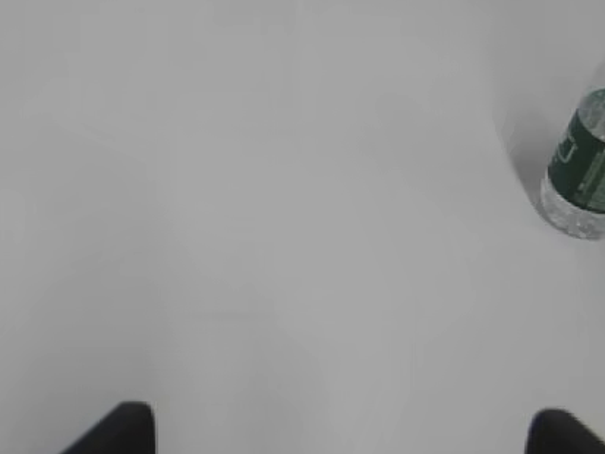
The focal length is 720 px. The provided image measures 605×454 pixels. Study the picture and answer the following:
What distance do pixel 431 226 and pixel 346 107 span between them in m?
0.128

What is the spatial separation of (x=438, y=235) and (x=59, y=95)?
0.285 metres

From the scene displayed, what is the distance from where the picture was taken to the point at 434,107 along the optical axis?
1.793ft

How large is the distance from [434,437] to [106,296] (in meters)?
0.195

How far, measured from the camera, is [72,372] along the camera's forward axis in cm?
37.6

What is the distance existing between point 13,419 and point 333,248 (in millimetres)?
199

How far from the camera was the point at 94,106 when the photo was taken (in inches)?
20.46

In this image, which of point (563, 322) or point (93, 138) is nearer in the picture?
point (563, 322)

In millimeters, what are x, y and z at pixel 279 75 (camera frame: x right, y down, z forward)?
(-18, -116, 559)

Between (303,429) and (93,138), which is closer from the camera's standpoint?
(303,429)

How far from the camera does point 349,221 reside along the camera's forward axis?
18.14 inches

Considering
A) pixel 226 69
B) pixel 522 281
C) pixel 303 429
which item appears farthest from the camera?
pixel 226 69

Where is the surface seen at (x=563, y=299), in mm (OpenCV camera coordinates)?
(157, 44, 428)

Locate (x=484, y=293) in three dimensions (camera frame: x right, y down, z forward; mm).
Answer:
(109, 40, 427)

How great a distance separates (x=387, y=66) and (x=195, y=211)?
0.707 ft

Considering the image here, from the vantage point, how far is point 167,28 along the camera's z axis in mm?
591

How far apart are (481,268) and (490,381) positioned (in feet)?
0.263

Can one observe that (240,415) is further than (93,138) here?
No

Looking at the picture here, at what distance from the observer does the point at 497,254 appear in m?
0.449

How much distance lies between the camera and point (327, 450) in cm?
35.4

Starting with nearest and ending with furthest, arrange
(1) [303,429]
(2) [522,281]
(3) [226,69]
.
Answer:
(1) [303,429] < (2) [522,281] < (3) [226,69]

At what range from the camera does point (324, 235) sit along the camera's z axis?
45.2 centimetres

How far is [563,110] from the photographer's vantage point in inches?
21.79
